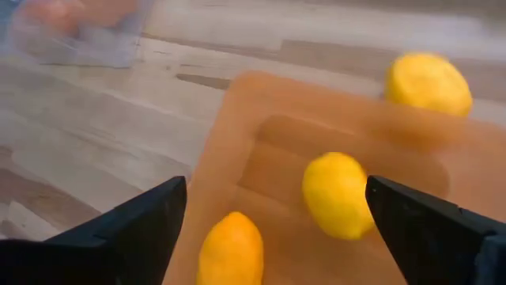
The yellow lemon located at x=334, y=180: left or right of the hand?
right

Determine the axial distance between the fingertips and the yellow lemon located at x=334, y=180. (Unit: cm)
6.8 centimeters

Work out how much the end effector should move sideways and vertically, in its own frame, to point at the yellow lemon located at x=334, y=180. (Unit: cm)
4.5 centimeters right / 3.5 centimeters down

